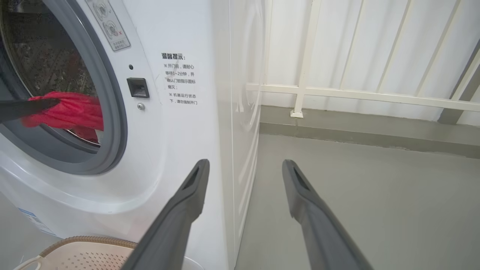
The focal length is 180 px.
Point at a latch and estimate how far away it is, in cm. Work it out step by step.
Position in the image: (137, 87)
Edges: (135, 78), (140, 97)
Span in the image = √((140 − 135)² + (97 − 78)²) = 20 px
True span ≈ 2.2 cm
Depth = focal length × true span / span in the image = 180 × 2.2 / 20 = 19.8 cm
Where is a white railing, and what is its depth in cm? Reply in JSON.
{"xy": [356, 93], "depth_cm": 101.2}
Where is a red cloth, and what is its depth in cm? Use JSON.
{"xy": [68, 109], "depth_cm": 29.6}
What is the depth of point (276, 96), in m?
1.196
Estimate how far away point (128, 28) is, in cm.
18.2
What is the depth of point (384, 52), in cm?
96.7
